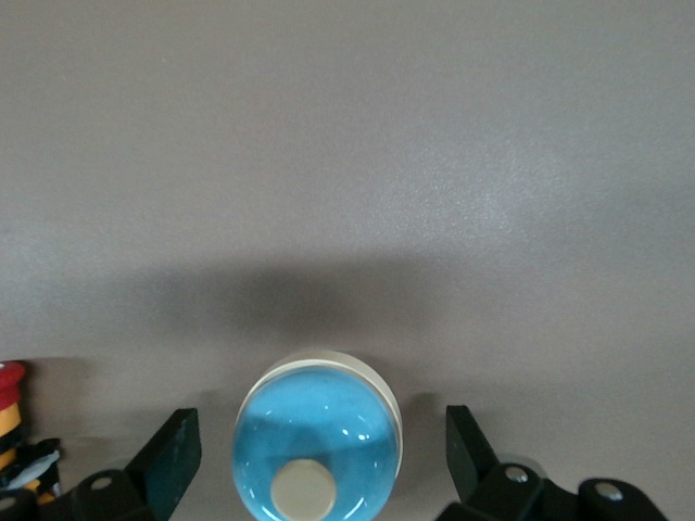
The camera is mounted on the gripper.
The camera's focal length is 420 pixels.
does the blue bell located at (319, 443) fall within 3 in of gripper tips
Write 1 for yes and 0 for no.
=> 1
